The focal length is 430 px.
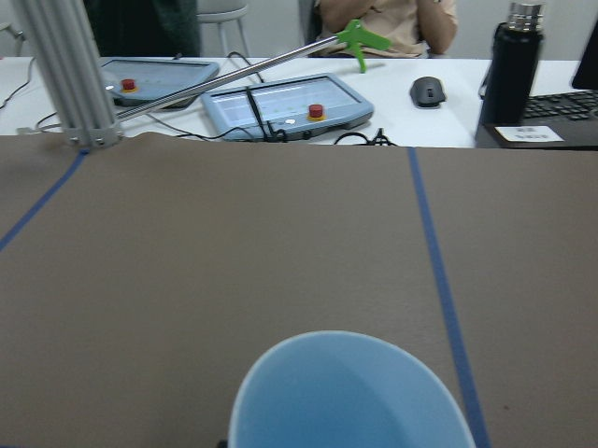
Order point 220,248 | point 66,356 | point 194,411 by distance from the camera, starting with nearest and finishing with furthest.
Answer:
point 194,411
point 66,356
point 220,248

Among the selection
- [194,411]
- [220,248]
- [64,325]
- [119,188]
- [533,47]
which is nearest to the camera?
[194,411]

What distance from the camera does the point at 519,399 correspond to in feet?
0.901

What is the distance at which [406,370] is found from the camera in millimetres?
171

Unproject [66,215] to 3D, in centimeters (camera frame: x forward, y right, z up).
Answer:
(44.1, -23.8, 0.7)

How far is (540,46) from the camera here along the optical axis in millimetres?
641

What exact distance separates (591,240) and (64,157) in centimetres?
58.8

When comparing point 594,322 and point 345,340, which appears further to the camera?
point 594,322

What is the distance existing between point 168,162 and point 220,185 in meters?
0.086

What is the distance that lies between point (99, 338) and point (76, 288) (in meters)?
0.063

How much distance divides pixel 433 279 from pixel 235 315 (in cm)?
16.4

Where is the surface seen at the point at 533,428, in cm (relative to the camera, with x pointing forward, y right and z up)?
(25.9, 14.2, -12.5)

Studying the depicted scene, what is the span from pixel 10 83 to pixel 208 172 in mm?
802

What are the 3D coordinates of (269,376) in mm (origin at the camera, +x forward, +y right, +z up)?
(168, -12, -60)

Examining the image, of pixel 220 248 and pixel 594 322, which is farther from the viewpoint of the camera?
pixel 220 248

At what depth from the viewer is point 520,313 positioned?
32.9 centimetres

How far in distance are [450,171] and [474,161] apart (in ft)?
0.128

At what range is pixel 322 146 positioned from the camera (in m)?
0.549

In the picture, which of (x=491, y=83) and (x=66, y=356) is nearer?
(x=66, y=356)

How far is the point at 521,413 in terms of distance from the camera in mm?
268

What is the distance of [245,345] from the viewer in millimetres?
311

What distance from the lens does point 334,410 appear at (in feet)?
0.593

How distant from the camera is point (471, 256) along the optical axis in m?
0.381
